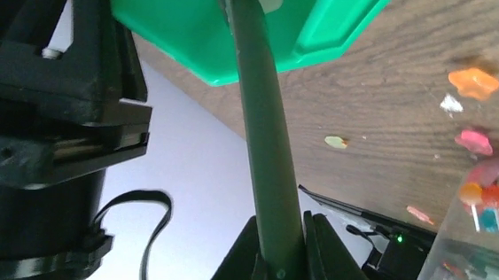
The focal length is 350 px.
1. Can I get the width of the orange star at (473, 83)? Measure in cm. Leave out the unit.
2.0
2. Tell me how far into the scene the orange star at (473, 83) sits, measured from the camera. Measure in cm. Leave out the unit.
16.6
